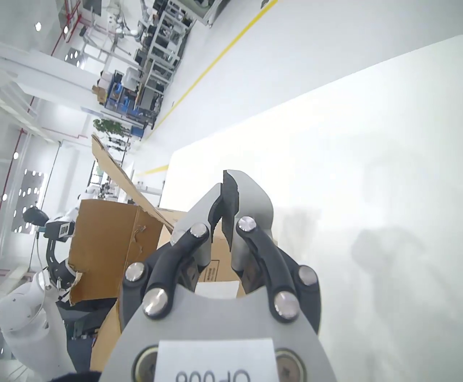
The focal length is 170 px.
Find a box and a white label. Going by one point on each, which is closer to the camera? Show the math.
Box: at (108, 235), depth ≈ 39.8 cm
White label: at (215, 356), depth ≈ 4.9 cm
Depths: 4.9 < 39.8
Closer to the camera: white label
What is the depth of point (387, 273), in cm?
15.1
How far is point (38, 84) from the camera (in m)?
4.46
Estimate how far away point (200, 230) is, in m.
0.09
